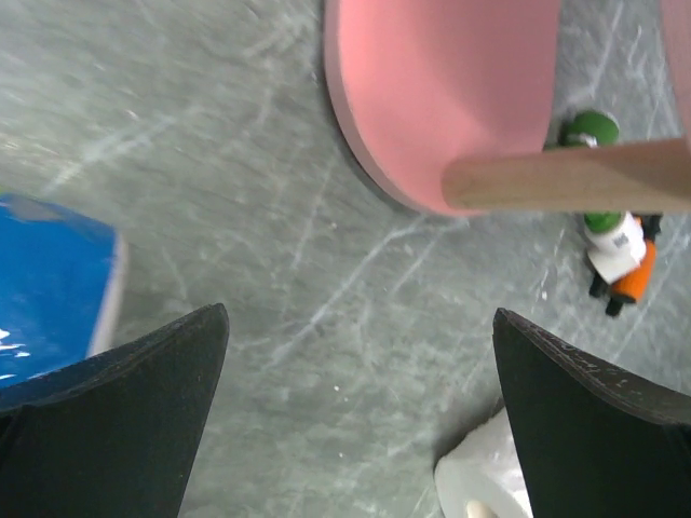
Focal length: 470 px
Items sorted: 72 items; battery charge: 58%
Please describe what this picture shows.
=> Two dark gripper fingers extend over a grey, marbled surface on which several objects rest, including a pink piece with a wooden post and a shiny blue package.
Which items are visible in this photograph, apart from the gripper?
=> A pink object with a wooden post, a blue package, a white roll and a small green, white and orange figure.
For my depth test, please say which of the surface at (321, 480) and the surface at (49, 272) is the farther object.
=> the surface at (321, 480)
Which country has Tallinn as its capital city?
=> Estonia
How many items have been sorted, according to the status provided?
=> 72 items
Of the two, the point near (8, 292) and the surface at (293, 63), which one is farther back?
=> the surface at (293, 63)
